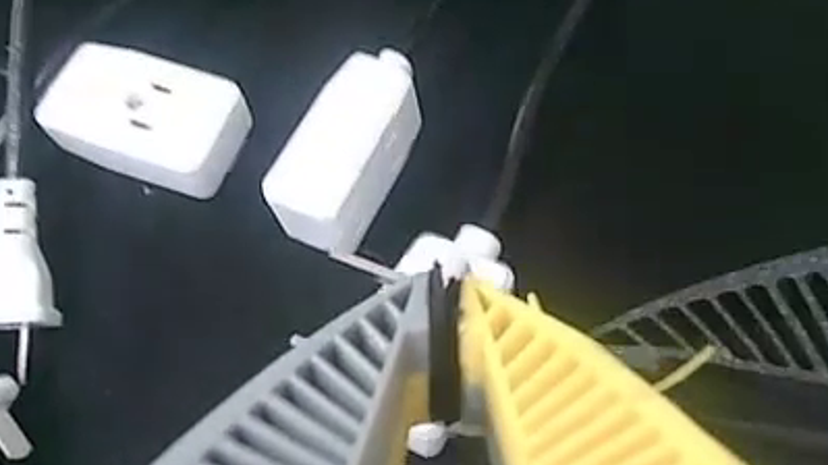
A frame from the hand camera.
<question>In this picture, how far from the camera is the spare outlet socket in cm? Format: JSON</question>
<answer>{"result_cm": 25.3}</answer>
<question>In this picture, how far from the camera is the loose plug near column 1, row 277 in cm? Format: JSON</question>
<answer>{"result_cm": 23.5}</answer>
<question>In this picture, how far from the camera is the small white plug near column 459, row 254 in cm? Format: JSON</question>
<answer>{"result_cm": 24.1}</answer>
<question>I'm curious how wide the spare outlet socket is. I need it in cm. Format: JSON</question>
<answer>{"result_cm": 3.3}</answer>
